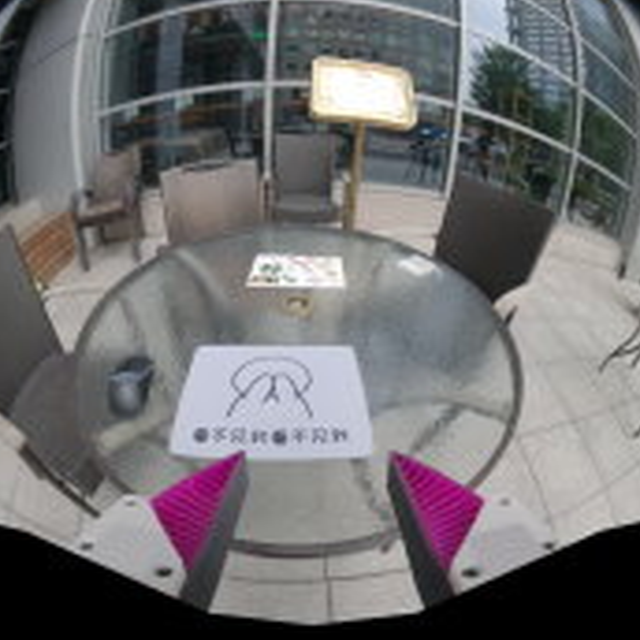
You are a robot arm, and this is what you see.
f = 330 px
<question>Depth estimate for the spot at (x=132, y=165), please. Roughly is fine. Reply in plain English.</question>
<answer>The depth of the spot at (x=132, y=165) is 97 in.</answer>
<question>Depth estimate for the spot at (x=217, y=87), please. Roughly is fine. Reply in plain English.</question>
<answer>The depth of the spot at (x=217, y=87) is 90 in.</answer>
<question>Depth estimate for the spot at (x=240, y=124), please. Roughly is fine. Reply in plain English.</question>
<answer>The depth of the spot at (x=240, y=124) is 103 in.</answer>
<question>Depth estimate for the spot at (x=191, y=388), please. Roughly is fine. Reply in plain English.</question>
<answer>The depth of the spot at (x=191, y=388) is 18 in.</answer>
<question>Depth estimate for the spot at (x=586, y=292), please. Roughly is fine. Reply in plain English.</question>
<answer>The depth of the spot at (x=586, y=292) is 101 in.</answer>
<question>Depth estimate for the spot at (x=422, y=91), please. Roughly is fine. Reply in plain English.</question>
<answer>The depth of the spot at (x=422, y=91) is 96 in.</answer>
